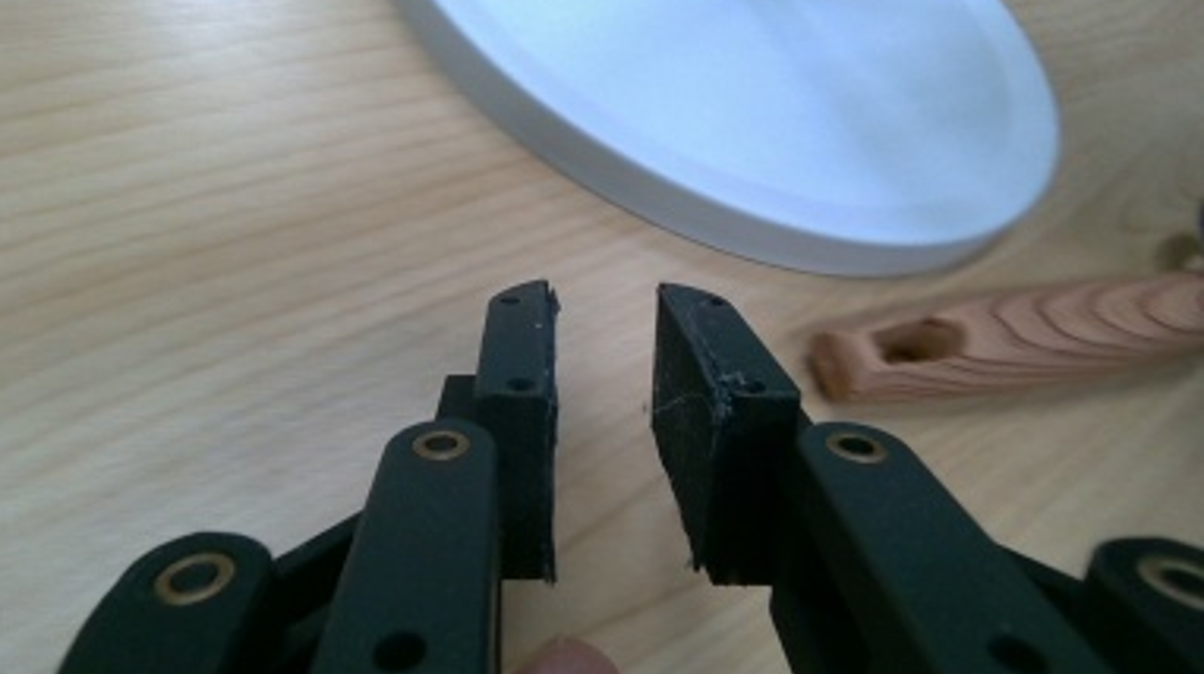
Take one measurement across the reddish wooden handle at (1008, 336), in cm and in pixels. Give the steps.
Real size ≈ 1.8 cm
Edge pixels: (1003, 298), (1016, 385)
Size in pixels = √((1016 − 1003)² + (385 − 298)²) = 88 px
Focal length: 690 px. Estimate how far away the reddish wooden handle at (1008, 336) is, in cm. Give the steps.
Depth = focal length × real size / size in pixels = 690 × 1.8 / 88 = 14.1 cm
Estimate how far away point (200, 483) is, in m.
0.097
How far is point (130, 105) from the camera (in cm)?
12.6
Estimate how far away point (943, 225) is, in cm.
15.9
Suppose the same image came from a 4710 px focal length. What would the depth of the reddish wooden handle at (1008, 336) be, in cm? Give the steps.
Depth = focal length × real size / size in pixels = 4710 × 1.8 / 88 = 96.3 cm
